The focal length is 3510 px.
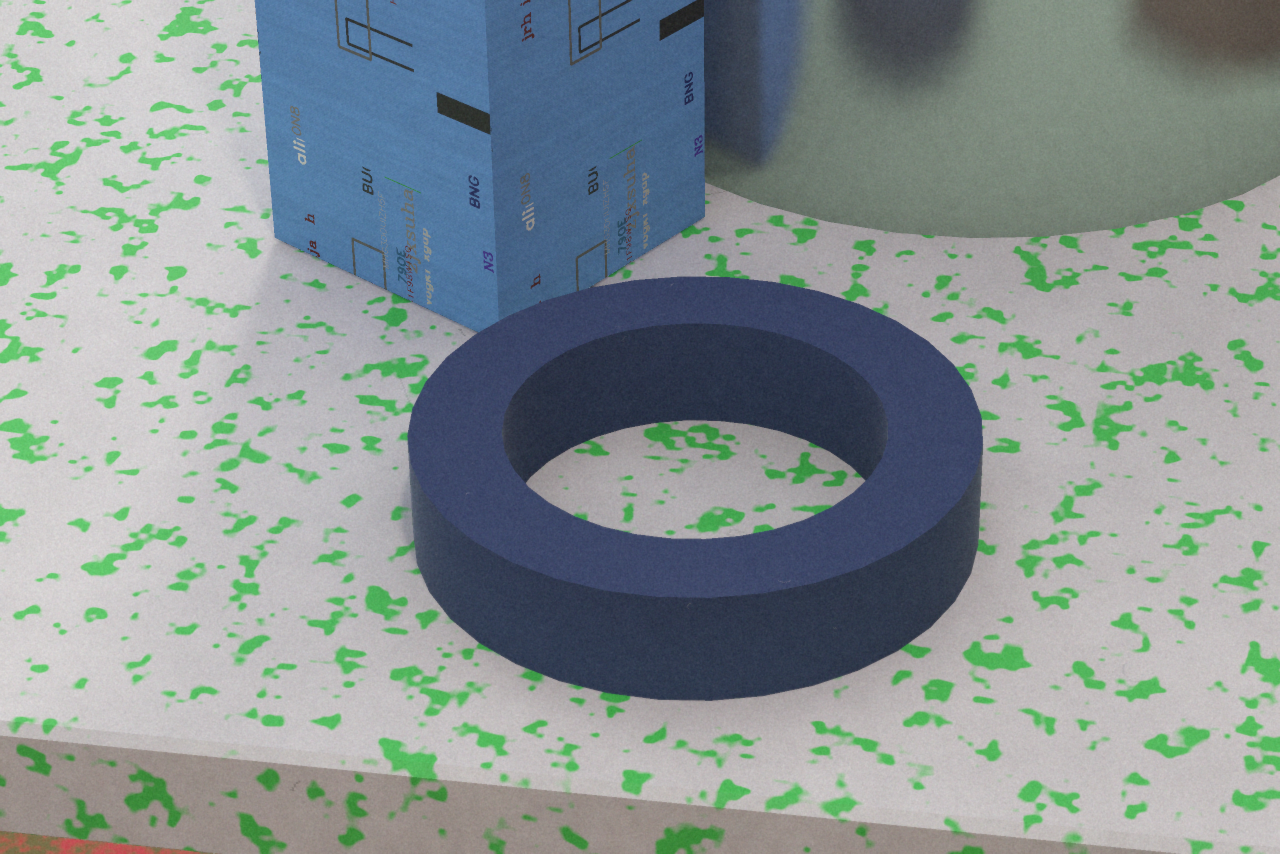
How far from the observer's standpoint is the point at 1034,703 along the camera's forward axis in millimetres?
655

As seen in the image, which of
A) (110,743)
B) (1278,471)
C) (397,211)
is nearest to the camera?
(110,743)

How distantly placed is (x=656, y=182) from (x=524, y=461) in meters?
0.097

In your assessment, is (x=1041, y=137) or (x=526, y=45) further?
(x=1041, y=137)

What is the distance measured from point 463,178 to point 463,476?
0.091 metres

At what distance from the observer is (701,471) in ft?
2.360

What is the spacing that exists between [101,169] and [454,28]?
0.138 m

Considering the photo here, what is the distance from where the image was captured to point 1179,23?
772 mm

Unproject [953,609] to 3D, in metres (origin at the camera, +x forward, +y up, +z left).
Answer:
(0.679, -0.035, -0.061)

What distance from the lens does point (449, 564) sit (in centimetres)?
67.1

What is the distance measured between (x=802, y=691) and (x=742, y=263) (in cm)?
15.5

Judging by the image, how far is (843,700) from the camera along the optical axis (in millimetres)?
656

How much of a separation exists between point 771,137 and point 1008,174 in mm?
55

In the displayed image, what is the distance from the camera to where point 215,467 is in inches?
28.48

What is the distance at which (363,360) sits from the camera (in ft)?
2.481

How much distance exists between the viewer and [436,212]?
0.755 meters

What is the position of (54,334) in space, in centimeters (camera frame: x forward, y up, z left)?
(76.7, 2.0, 12.8)

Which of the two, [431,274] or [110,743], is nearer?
[110,743]

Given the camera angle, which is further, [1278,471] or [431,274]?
[431,274]

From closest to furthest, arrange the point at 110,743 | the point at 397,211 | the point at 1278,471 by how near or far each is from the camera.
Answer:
1. the point at 110,743
2. the point at 1278,471
3. the point at 397,211

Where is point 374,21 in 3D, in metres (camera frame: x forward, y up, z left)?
(0.741, 0.086, 0.056)

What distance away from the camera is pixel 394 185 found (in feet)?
2.495

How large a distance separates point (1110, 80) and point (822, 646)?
0.593 ft
